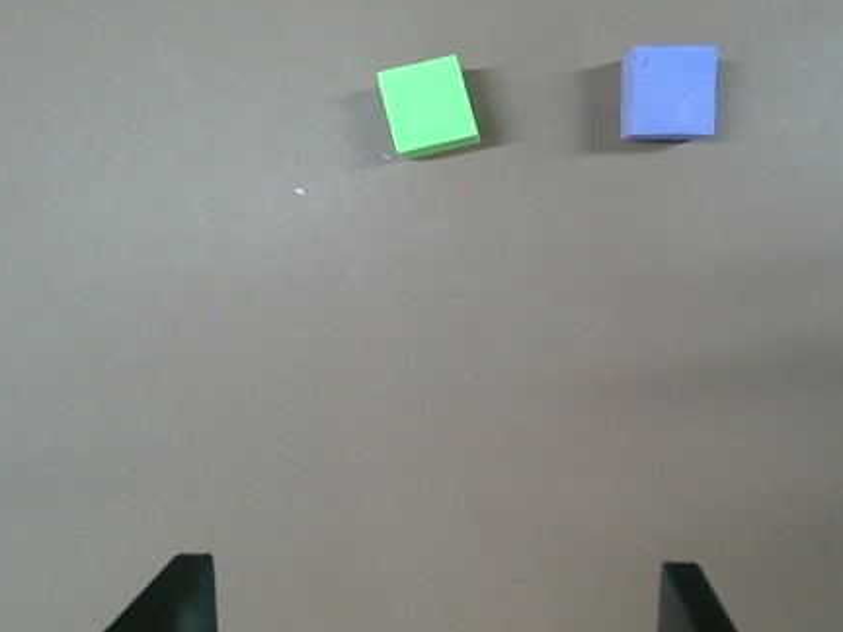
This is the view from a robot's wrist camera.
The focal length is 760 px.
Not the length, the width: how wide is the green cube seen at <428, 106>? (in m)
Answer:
0.062m
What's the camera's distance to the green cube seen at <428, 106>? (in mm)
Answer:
544mm
